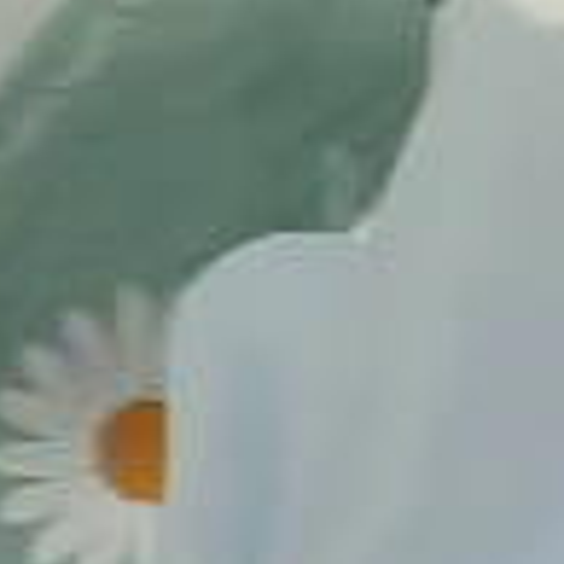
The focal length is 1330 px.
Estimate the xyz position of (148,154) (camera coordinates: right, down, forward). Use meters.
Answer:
(-0.050, -0.047, 0.517)

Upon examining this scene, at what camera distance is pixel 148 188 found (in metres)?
0.517

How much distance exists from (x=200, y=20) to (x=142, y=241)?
0.275 ft

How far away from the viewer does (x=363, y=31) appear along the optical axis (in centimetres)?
50.4

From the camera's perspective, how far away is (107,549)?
51.7 centimetres

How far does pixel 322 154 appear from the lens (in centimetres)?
50.5

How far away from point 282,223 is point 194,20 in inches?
3.21

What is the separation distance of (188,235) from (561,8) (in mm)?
158

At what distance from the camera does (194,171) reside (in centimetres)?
51.4

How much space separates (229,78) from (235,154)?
28 millimetres

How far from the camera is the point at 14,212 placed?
529 millimetres

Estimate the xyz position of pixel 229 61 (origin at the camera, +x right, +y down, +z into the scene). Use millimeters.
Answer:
(-19, -81, 512)

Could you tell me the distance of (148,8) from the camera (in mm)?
518

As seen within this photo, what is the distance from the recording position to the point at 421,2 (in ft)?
1.647

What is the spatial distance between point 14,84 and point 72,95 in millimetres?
23

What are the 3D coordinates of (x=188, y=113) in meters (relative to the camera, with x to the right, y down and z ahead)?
(-0.035, -0.062, 0.515)

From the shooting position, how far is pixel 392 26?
0.503 metres
